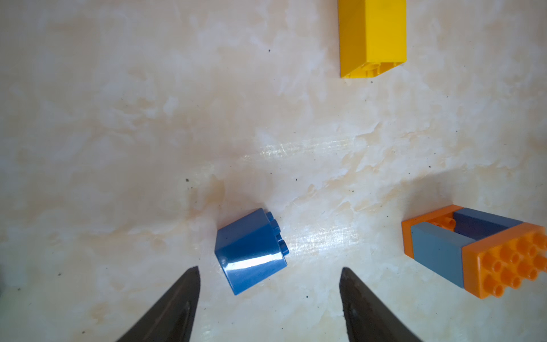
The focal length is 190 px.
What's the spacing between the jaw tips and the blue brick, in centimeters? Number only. 2.8
